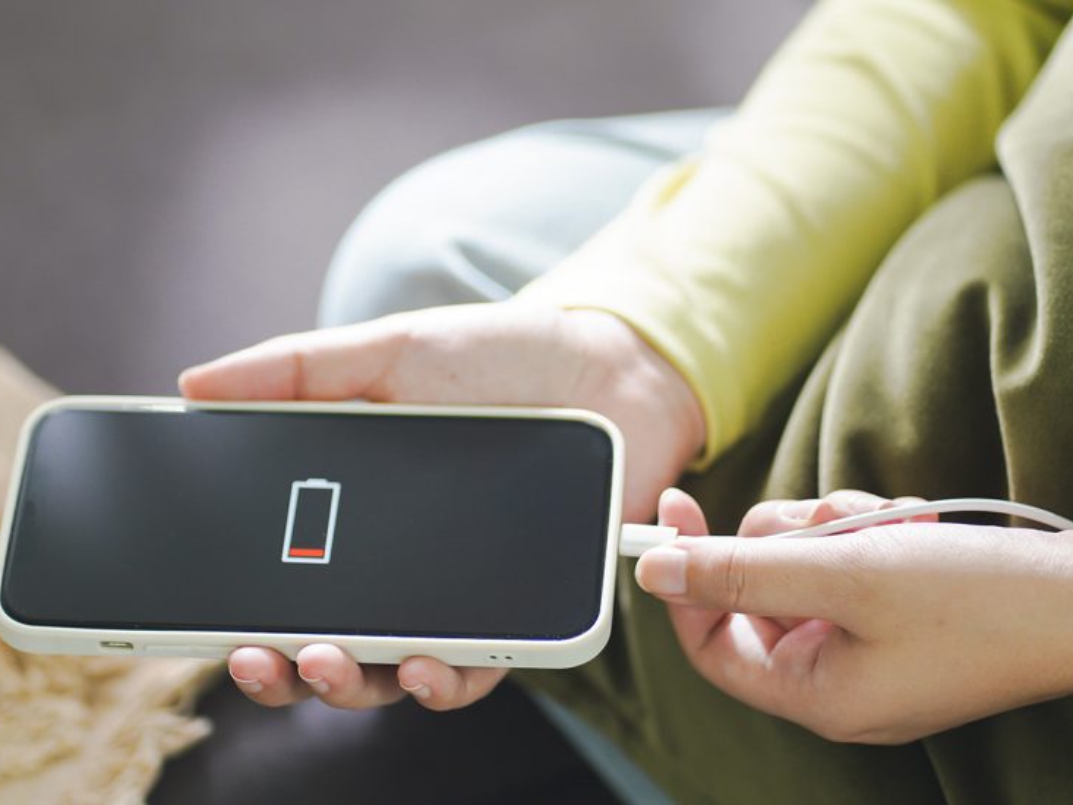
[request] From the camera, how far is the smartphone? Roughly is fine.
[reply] around 0.51 metres
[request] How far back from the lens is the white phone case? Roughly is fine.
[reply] around 0.49 metres
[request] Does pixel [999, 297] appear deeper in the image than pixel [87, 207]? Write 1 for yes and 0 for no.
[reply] 0
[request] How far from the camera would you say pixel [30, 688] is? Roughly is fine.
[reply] around 0.58 metres
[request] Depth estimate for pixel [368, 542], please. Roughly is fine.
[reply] around 0.50 metres
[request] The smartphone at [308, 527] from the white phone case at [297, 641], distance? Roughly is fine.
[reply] around 0.03 metres
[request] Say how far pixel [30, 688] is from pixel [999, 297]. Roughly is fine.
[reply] around 0.29 metres
